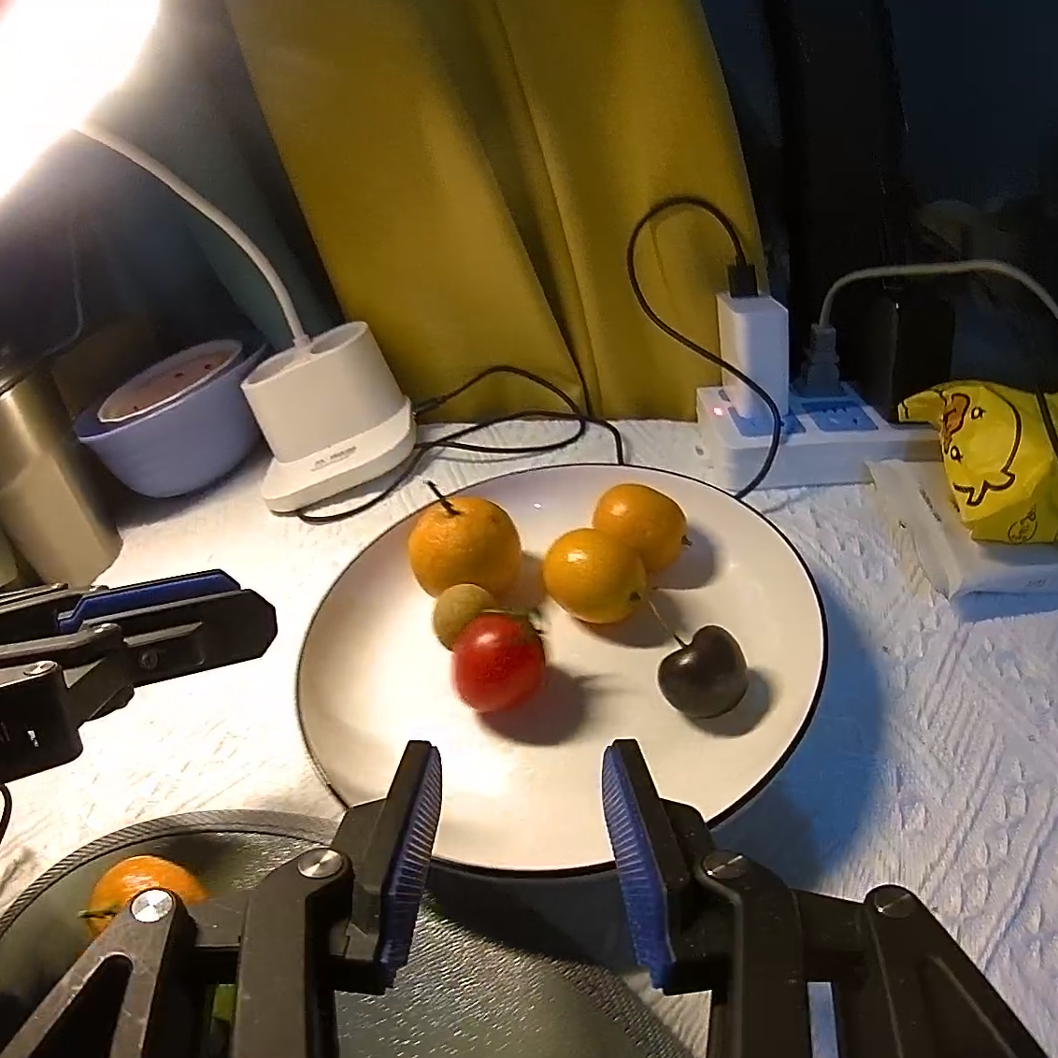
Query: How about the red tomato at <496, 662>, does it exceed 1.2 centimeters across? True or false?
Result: true
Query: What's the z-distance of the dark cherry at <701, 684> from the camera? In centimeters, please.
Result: 16.2 centimeters
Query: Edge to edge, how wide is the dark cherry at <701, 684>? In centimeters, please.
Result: 2.7 centimeters
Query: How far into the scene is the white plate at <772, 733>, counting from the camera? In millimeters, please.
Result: 148 millimeters
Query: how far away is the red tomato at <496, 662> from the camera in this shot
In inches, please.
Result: 6.7 inches
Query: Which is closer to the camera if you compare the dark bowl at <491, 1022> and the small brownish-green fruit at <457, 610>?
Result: the dark bowl
